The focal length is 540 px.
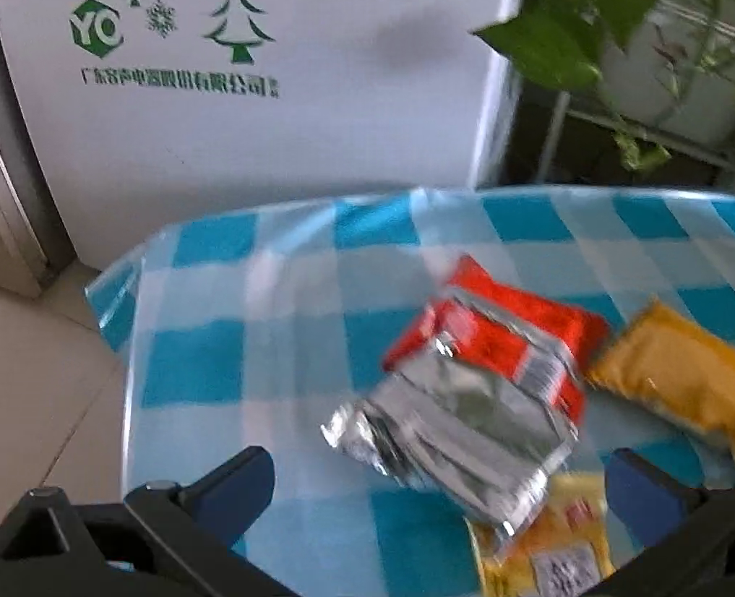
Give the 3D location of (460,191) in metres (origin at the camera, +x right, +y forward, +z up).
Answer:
(0.067, 0.387, 0.079)

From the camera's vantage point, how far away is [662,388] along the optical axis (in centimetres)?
22.9

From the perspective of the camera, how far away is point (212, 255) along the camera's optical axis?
13.48 inches

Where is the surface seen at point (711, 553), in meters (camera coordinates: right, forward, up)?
(0.051, 0.062, -0.039)

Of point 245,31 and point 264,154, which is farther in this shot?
point 264,154

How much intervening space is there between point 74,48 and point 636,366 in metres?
0.518

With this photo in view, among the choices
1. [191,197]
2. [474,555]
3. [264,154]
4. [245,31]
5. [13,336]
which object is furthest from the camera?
[13,336]

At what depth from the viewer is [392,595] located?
0.194 metres

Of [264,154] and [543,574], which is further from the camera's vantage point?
[264,154]

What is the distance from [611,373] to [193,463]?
20.7 centimetres

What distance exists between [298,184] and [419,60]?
156 mm

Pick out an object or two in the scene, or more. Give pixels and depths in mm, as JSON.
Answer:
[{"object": "red pack", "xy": [505, 338], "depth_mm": 253}, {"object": "metal rack", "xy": [699, 29], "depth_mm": 267}, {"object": "silver pack", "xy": [454, 440], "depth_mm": 201}, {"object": "long yellow pack", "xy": [699, 389], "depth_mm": 217}, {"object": "white fridge", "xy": [245, 29], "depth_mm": 349}, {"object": "blue checked tablecloth", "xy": [274, 361], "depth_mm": 279}]

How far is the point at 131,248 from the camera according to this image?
1.998ft

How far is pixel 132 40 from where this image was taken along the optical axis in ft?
1.265

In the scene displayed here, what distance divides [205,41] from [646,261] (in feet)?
1.205

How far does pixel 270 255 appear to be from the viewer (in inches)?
13.33

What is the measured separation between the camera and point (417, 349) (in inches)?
9.62

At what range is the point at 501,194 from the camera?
395mm
